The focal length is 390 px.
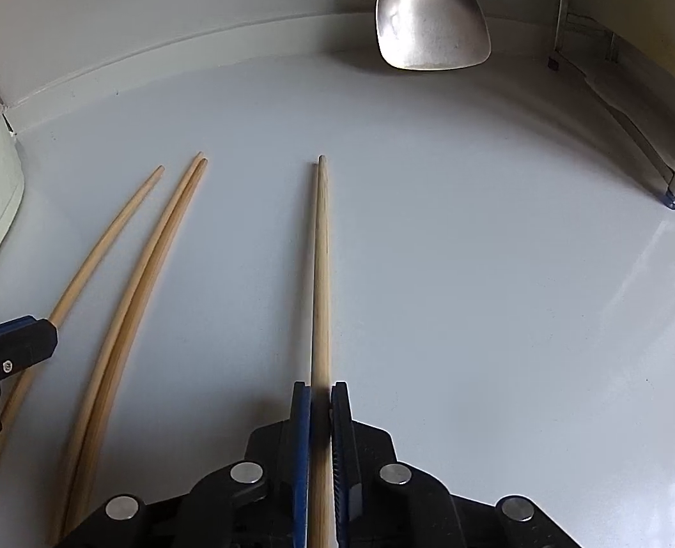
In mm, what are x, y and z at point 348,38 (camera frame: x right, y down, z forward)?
(14, -238, 346)

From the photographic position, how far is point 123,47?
1.125 ft

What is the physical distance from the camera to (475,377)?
0.14m

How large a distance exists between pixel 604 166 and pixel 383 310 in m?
0.20

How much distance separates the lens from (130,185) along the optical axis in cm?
24.2

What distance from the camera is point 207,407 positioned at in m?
0.14

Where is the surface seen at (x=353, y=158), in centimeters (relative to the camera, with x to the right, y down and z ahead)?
(1.0, -7.0, 23.1)

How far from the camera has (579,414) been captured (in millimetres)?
125

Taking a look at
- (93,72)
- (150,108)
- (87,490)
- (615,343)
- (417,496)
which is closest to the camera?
(417,496)

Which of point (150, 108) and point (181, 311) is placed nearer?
point (181, 311)

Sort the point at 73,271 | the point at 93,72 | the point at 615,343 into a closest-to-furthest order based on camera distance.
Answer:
the point at 615,343
the point at 73,271
the point at 93,72

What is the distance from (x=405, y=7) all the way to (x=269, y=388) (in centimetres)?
29.1

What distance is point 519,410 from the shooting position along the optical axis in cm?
13.0

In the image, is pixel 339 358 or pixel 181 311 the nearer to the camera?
pixel 339 358

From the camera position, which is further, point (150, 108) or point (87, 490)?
point (150, 108)

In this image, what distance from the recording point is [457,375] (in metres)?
0.14

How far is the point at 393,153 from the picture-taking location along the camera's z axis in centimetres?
23.1

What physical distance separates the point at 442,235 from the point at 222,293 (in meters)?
0.11

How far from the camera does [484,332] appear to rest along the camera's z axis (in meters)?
0.15

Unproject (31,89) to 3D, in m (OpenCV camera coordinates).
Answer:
(-0.391, -0.253, 0.355)

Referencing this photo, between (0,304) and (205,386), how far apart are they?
173mm

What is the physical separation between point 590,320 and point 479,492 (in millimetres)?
93

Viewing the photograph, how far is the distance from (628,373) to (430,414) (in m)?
0.09
